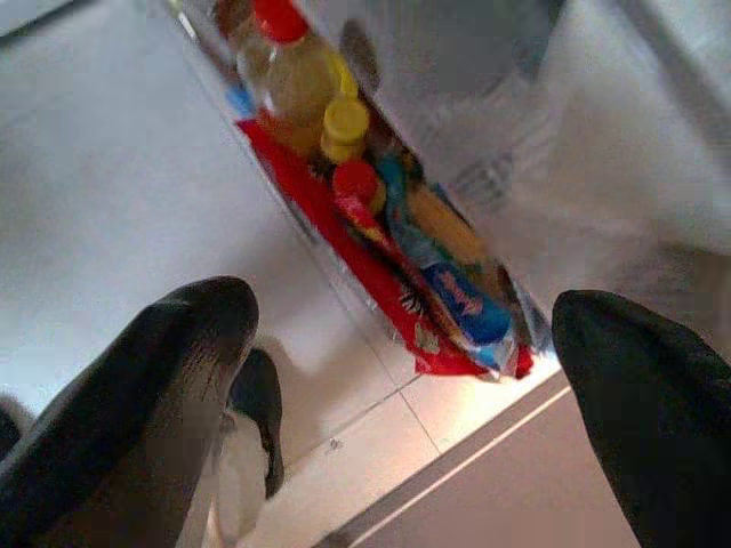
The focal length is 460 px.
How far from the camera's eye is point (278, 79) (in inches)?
13.45

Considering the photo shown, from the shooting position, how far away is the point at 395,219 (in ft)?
1.244

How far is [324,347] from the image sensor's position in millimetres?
660

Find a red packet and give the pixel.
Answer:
[377,275]

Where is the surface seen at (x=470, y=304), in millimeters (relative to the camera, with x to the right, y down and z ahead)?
(84, 28, 376)

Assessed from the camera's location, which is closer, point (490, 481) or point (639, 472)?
point (639, 472)

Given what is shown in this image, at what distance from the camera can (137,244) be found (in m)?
0.629

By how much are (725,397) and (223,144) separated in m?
0.664

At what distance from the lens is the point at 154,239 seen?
2.073 ft

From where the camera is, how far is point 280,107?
0.359 m

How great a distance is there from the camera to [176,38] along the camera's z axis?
64.7cm

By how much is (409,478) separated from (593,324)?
0.654 metres

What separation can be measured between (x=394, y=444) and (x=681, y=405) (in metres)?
0.649

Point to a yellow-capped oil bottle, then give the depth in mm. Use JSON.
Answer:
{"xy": [299, 80], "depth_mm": 339}

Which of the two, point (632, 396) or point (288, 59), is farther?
point (288, 59)

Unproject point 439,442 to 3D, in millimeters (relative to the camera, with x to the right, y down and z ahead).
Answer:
(107, 253, 674)

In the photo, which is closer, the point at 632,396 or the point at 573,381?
the point at 632,396

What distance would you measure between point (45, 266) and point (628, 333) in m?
0.719

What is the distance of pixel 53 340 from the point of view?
613mm
